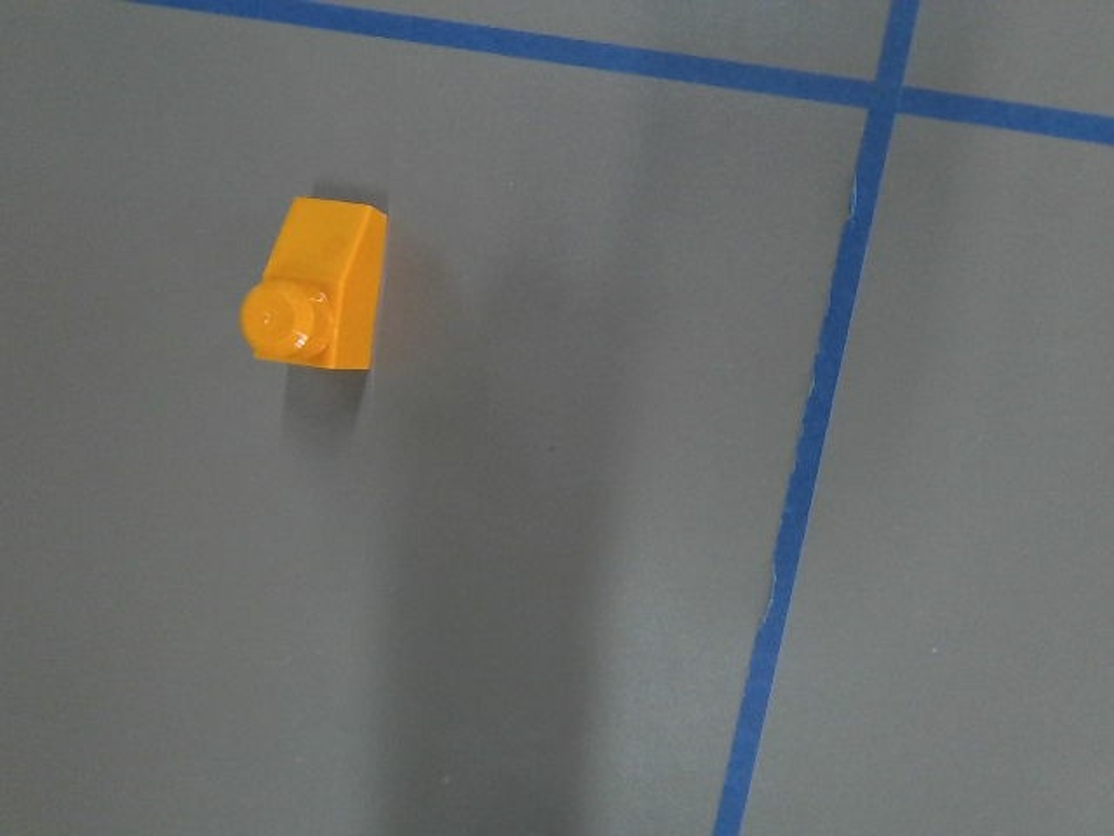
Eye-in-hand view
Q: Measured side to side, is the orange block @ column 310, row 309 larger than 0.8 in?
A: Yep
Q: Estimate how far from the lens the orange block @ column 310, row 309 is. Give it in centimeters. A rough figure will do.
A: 28
